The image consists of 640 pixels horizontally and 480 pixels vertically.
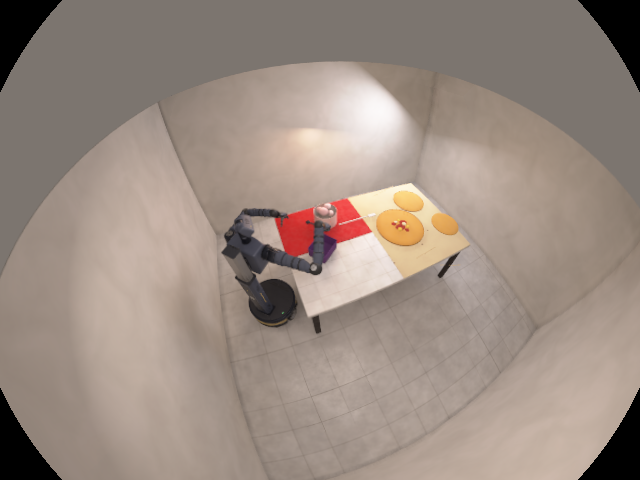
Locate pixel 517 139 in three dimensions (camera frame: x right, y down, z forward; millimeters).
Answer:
(2429, -1236, 1586)

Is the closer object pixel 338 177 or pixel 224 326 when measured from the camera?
pixel 224 326

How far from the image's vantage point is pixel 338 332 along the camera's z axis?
217.8cm

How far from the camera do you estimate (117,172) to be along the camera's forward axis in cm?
90.2

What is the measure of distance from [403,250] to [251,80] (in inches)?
97.02

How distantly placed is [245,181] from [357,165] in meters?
1.75

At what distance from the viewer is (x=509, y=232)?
2146mm

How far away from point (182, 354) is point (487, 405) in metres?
2.67

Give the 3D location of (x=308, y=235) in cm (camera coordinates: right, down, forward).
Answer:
(-11.6, -4.5, 214.3)

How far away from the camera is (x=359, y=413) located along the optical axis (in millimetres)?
1577

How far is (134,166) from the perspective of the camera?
1125 millimetres

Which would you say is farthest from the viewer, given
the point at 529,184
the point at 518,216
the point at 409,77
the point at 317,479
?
the point at 409,77

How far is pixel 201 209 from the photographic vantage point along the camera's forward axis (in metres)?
2.75

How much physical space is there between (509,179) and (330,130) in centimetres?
255.8

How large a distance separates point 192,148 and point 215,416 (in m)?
2.80

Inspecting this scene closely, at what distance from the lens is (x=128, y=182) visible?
103.6cm

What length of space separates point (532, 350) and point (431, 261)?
6.124 ft

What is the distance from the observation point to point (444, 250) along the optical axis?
1.93 meters

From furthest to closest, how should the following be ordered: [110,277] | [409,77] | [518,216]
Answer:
[409,77], [518,216], [110,277]

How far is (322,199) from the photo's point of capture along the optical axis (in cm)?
351.9

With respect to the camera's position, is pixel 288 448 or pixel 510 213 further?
pixel 510 213

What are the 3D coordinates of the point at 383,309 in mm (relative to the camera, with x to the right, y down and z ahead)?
(743, 813, 2319)

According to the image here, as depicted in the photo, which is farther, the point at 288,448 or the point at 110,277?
the point at 288,448
